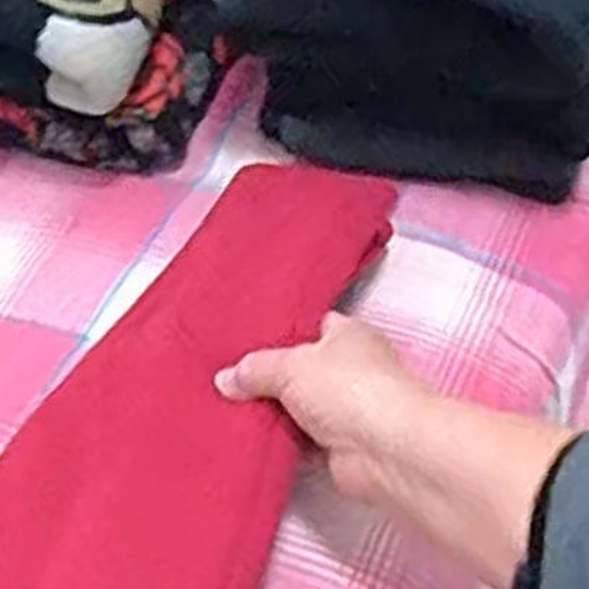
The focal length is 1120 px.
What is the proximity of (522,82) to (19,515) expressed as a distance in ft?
1.182

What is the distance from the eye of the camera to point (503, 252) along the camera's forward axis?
27.41 inches

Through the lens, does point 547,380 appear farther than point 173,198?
No

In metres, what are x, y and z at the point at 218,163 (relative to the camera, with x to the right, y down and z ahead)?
(-0.050, -0.087, 0.743)

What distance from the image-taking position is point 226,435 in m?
0.516

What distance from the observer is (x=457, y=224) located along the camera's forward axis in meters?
0.699

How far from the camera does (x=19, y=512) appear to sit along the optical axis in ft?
1.732

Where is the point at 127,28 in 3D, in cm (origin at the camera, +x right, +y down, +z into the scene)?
(-10.0, -15.9, 67.0)

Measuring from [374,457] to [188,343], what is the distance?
5.63 inches

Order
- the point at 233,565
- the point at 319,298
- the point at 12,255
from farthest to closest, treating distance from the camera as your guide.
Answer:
the point at 12,255 > the point at 319,298 > the point at 233,565

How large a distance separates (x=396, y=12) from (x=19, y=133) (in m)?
0.276

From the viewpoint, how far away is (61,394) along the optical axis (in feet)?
1.919

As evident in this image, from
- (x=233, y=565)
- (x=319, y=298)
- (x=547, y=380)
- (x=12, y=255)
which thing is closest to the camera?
(x=233, y=565)

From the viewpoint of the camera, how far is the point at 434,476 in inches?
17.59

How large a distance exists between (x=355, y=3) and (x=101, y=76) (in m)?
0.157

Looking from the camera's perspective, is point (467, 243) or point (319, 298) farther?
point (467, 243)

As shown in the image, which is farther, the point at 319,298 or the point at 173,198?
the point at 173,198

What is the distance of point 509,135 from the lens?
0.673 metres

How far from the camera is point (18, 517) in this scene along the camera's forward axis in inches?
20.69

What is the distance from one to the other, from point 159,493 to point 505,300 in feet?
0.818

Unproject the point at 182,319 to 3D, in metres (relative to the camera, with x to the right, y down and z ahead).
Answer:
(-0.059, 0.013, 0.591)

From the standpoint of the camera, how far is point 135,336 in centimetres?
59.9

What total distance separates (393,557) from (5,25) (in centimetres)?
38.1
